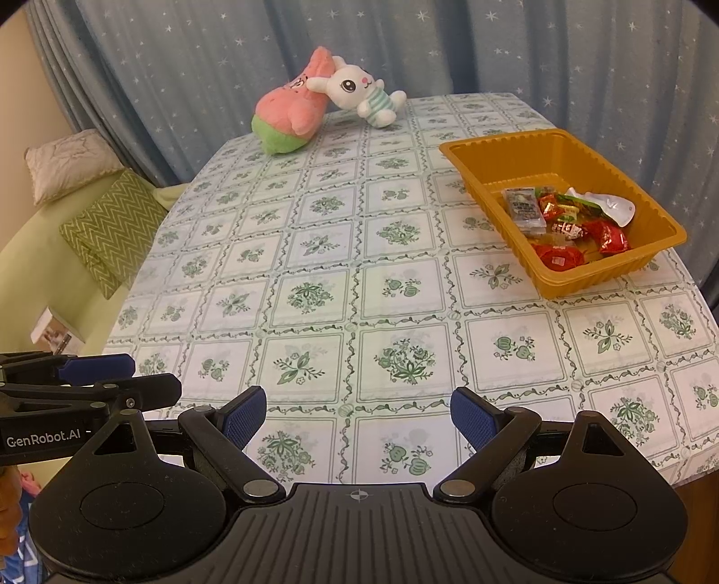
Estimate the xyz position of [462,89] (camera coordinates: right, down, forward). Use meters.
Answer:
(0.285, -0.603, 0.740)

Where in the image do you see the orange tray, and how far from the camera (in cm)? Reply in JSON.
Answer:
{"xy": [508, 148], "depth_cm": 40.1}

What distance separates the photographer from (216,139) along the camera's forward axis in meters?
1.074

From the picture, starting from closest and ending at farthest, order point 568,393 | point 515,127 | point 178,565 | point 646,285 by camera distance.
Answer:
1. point 178,565
2. point 568,393
3. point 646,285
4. point 515,127

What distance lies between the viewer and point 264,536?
0.044m

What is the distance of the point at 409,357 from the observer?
0.976 ft

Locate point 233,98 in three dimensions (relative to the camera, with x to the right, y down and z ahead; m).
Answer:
(-0.416, -0.708, 0.902)

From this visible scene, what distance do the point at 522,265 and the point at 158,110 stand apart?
4.632 feet

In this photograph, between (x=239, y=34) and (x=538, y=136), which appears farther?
(x=239, y=34)

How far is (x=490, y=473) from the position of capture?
2.42 inches

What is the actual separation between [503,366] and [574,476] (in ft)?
0.755

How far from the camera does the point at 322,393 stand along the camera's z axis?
0.964ft

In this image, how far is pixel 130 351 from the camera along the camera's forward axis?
0.384 m

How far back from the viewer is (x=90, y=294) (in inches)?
41.37

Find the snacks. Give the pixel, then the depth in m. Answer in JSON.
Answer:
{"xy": [566, 219], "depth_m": 0.341}

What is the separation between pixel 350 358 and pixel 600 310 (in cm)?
25.5

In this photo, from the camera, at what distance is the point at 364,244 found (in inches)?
15.95

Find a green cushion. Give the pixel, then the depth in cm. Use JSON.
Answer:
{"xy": [113, 225], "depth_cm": 100.7}

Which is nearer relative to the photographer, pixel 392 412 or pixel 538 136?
pixel 392 412

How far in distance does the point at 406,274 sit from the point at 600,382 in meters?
0.226
